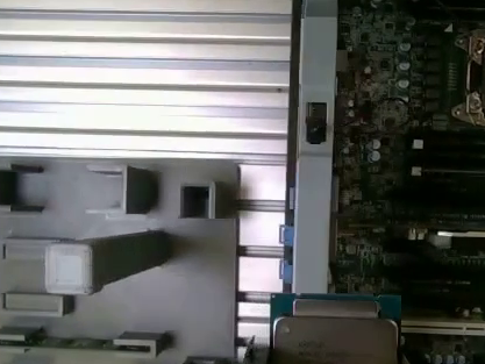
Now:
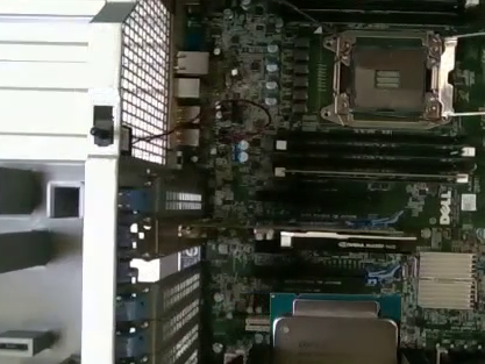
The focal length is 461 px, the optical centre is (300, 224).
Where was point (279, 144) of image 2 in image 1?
[416, 143]
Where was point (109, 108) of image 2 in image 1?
[323, 105]
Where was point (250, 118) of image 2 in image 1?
[379, 116]
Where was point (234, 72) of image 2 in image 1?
[367, 70]
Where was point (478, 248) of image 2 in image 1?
out of view
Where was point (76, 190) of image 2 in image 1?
[205, 189]
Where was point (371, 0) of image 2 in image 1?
out of view
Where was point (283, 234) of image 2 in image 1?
[440, 234]
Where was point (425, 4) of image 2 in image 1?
out of view
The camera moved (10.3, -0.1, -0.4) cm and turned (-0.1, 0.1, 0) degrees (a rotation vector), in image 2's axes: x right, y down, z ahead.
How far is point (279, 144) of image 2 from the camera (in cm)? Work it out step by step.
Same point in image 1: (416, 143)
Lens distortion: small
Corrected for the turn = (416, 143) rotated by (0.1, -0.1, 0) degrees = (415, 142)
Disparity in x = 415 - 279 = 136 px
Pixels from centre = 415 - 300 = 115 px
Depth = (focal length · move right - pixels from centre · move ahead) / disparity = (461 · 10.3 - 115 · (-0.4)) / 136 = (4748.3 - (-46)) / 136 = 4794.3 / 136 = 35.3 cm
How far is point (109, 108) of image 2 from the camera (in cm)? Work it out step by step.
Same point in image 1: (323, 105)
Lens distortion: small
Corrected for the turn = (323, 105) rotated by (0.1, -0.1, 0) degrees = (322, 104)
Disparity in x = 322 - 109 = 213 px
Pixels from centre = 322 - 300 = 22 px
Depth = (focal length · move right - pixels from centre · move ahead) / disparity = (461 · 10.3 - 22 · (-0.4)) / 213 = (4748.3 - (-8.8)) / 213 = 4757.1 / 213 = 22.3 cm
